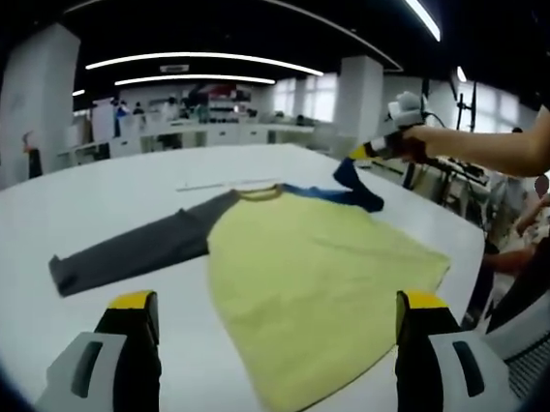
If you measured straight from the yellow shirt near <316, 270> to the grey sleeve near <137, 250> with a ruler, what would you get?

26.0 cm

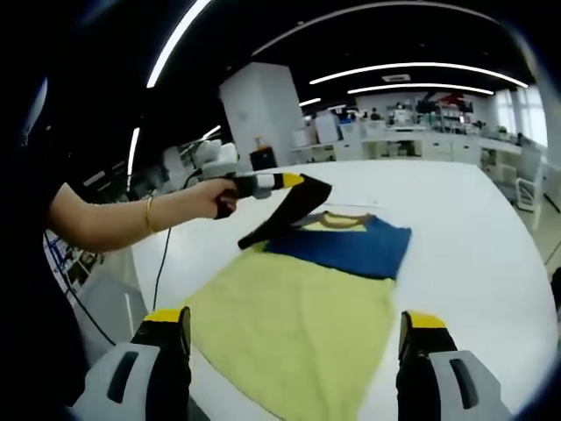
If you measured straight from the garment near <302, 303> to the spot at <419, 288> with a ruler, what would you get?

18.0 cm

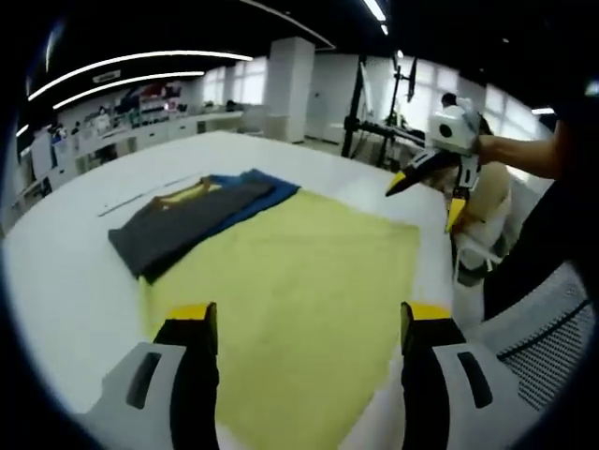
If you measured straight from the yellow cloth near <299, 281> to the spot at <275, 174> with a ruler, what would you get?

31.5 cm

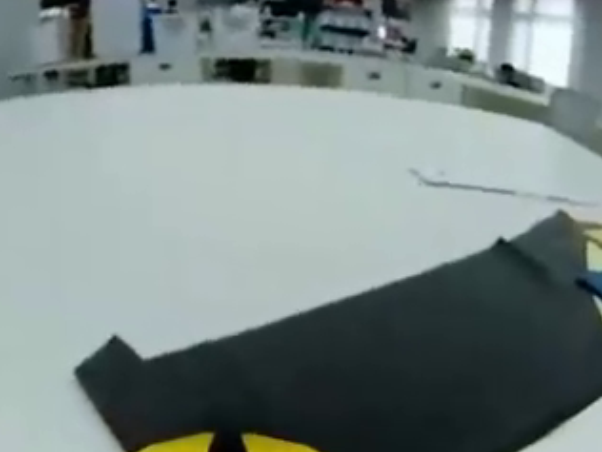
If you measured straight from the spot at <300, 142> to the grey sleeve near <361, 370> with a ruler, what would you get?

35.1 cm

